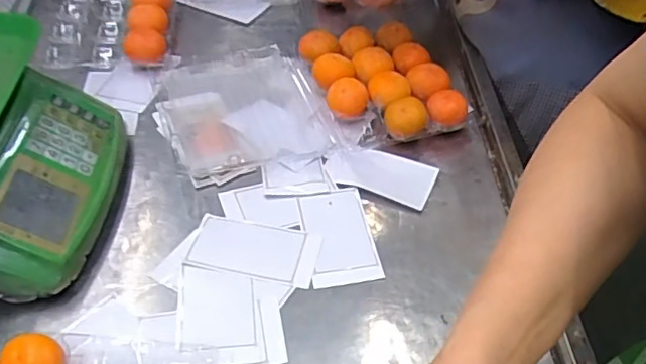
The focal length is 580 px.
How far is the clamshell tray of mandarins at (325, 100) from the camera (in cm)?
69.3
